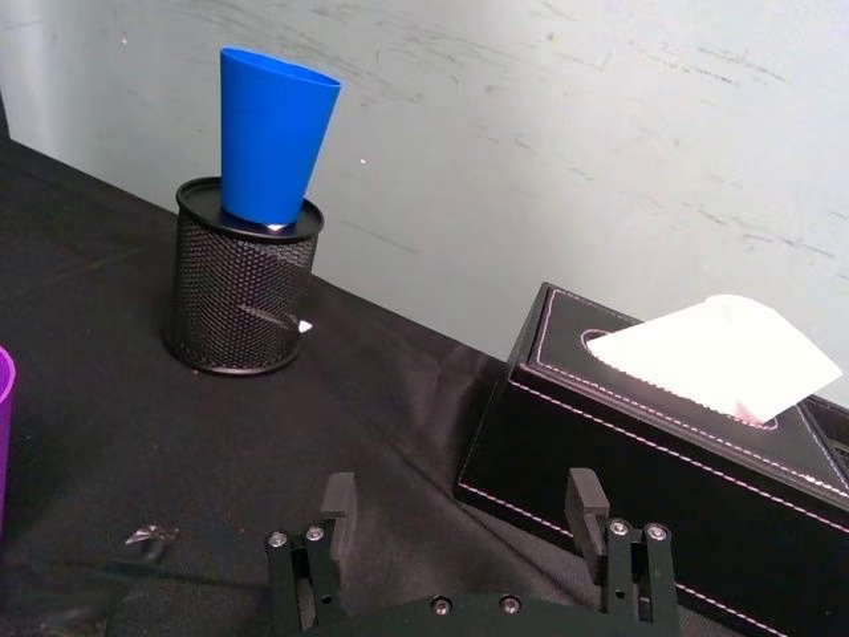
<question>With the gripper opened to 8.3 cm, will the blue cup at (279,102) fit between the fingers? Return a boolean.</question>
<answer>True</answer>
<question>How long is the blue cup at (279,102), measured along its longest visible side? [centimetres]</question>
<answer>9 cm.</answer>
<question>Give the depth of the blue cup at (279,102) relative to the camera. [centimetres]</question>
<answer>26 cm.</answer>
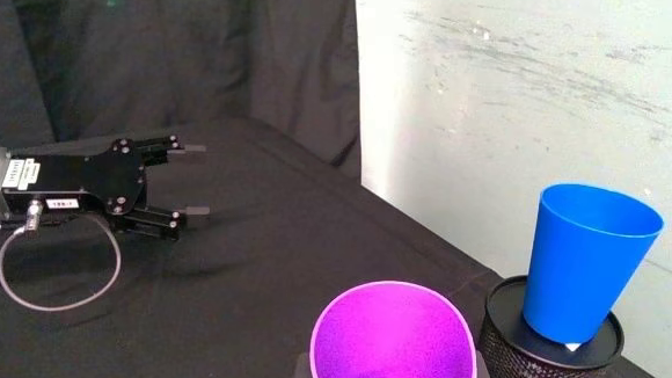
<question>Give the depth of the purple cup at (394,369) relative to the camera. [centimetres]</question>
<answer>18 cm.</answer>
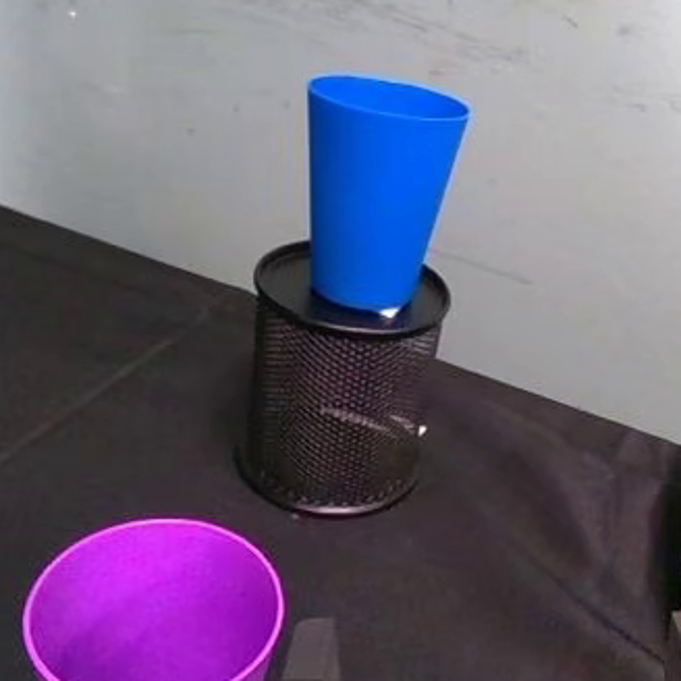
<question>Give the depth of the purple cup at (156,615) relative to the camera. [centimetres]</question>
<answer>24 cm.</answer>
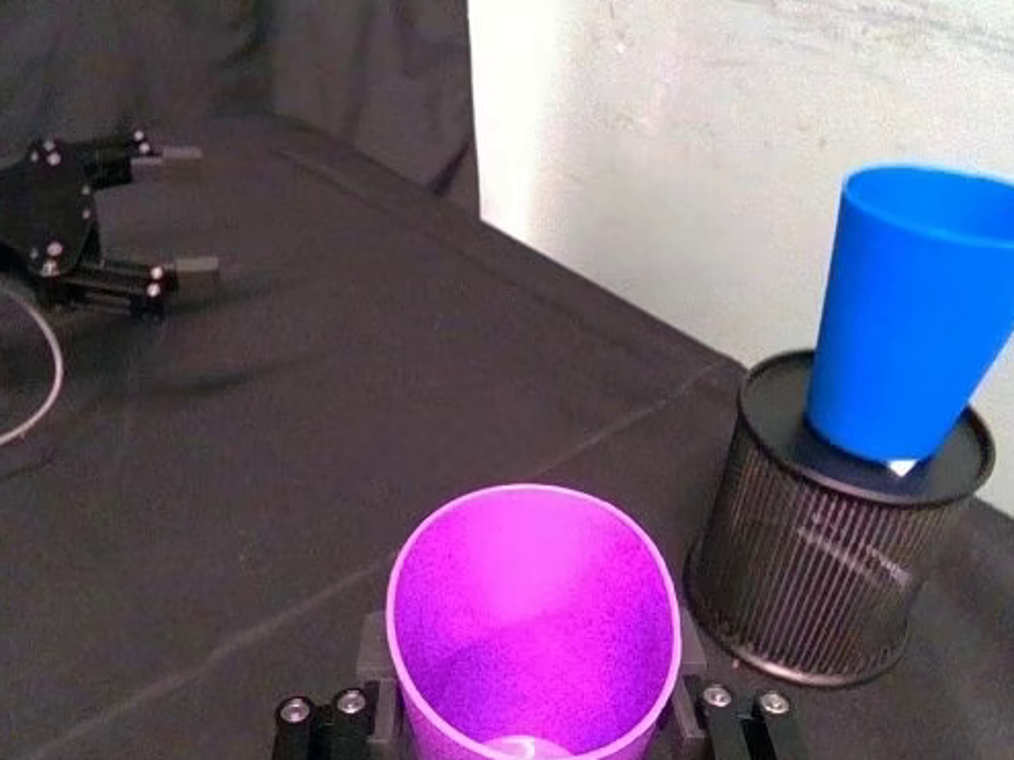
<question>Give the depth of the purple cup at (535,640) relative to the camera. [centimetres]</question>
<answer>18 cm.</answer>
